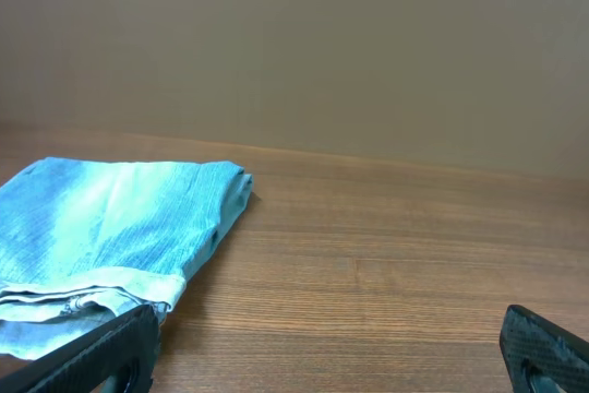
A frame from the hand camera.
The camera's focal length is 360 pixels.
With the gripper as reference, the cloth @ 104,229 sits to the left.
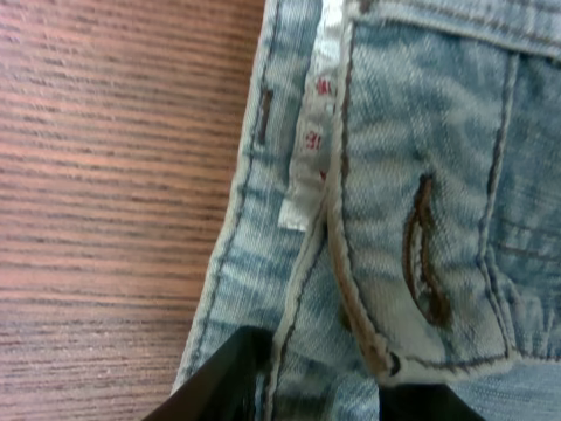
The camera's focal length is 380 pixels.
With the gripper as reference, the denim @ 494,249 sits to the right.
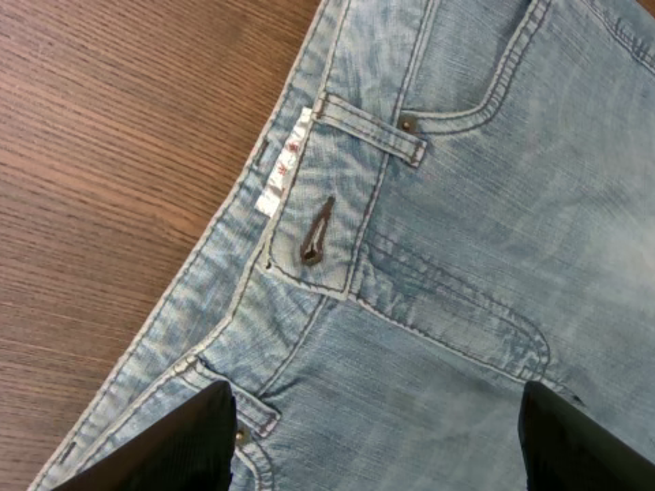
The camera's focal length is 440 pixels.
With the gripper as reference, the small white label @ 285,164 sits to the left.
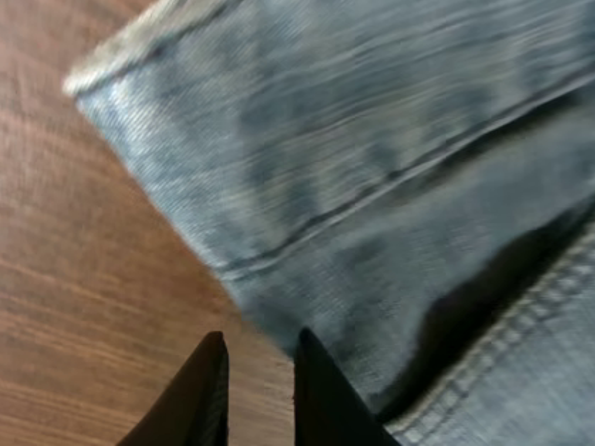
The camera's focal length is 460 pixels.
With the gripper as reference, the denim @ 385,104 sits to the right.
